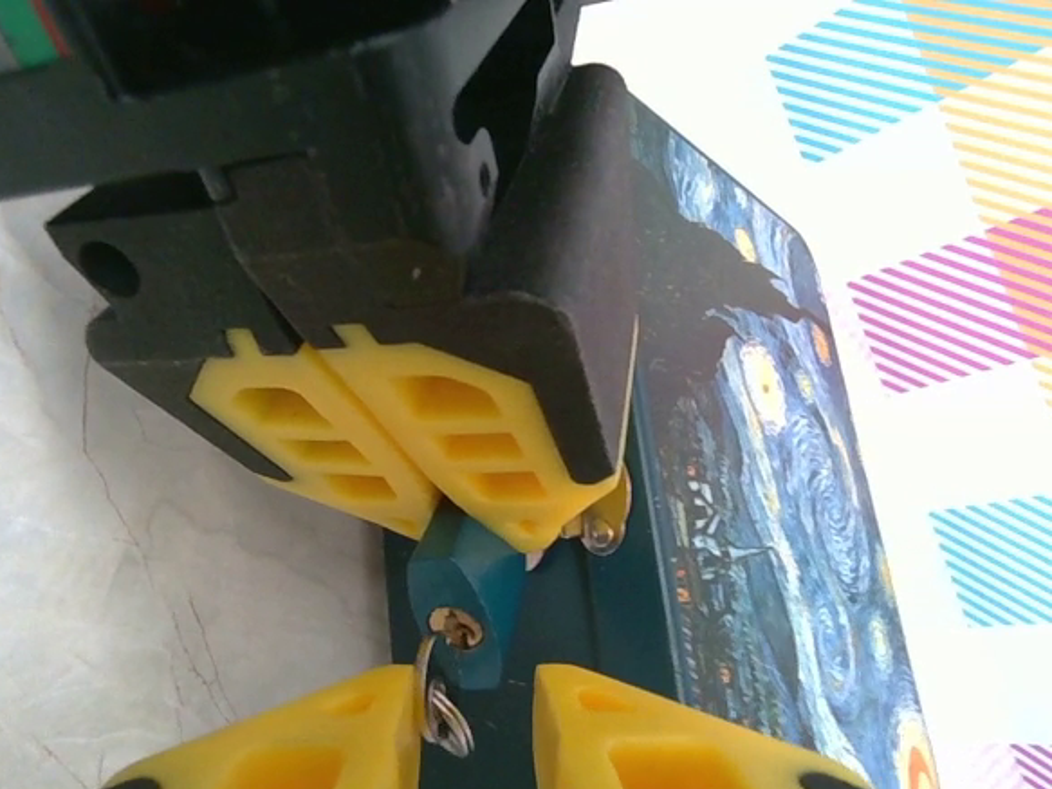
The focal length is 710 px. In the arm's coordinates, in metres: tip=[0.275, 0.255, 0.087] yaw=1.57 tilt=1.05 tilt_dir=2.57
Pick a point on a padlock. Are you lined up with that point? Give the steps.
Padlock: pixel (464, 594)
Where the gripper would land if lowered straight down: (224, 704)
Offset right in the image ≈ -0.001 m
Offset up in the image ≈ 0.015 m
Image right, in the arm's axes = (cos(yaw), sin(yaw)) = (cos(1.57), sin(1.57)) = (0.001, 1.000)
Image up, in the arm's axes = (-sin(yaw), cos(yaw)) = (-1.000, 0.001)
Move = offset right · image right + offset up · image up = -0.001 · (0.001, 1.000) + 0.015 · (-1.000, 0.001) = (-0.015, -0.001) m
Goal = tip + move = (0.275, 0.255) + (-0.015, -0.001) = (0.260, 0.254) m
Distance to move = √((-0.015)² + (-0.001)²) = 0.015 m
Lined up (within 0.02 m)? 0.015 < 0.02, so yes
